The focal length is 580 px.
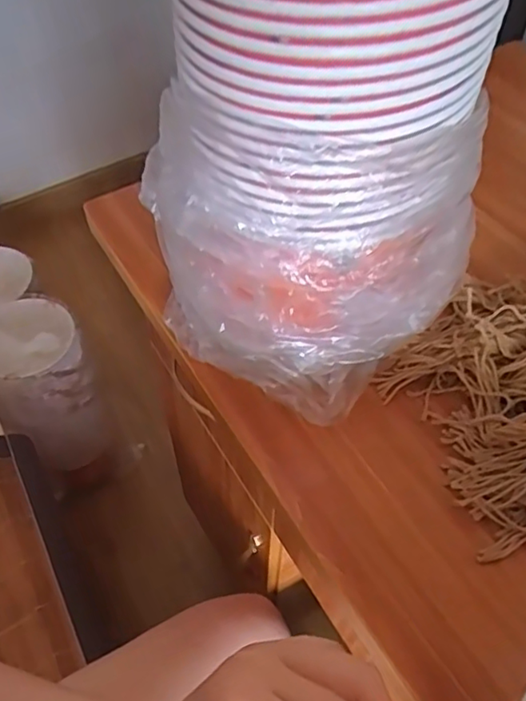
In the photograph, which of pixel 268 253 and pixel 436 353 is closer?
pixel 268 253

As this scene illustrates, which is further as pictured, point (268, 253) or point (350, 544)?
point (350, 544)

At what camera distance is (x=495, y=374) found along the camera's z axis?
16.51 inches

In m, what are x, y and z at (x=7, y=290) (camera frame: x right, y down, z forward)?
(-0.444, -0.102, 0.994)

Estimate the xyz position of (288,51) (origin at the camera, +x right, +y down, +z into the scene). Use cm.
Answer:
(0.9, -12.6, 27.8)

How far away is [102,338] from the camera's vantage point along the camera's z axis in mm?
1847

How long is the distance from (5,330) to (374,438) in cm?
70.1

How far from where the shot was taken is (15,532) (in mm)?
668

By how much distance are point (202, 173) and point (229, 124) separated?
0.03 metres

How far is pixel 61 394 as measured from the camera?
924mm

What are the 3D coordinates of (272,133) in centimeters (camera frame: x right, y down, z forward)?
(0.3, -10.2, 30.2)

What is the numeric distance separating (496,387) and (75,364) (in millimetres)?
675

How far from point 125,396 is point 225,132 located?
1.57 m

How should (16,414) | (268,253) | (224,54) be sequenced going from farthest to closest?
(16,414) → (268,253) → (224,54)

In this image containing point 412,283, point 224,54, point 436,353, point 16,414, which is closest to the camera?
point 224,54

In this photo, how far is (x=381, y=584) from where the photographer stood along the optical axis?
1.172 ft

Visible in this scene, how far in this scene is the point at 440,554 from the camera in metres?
0.37

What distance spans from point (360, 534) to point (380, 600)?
4.6 centimetres

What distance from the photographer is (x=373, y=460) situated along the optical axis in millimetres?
410

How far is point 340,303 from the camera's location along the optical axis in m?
0.36

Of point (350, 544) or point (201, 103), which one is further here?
point (350, 544)

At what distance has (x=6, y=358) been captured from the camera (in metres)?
0.89

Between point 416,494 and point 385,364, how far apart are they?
0.10 meters
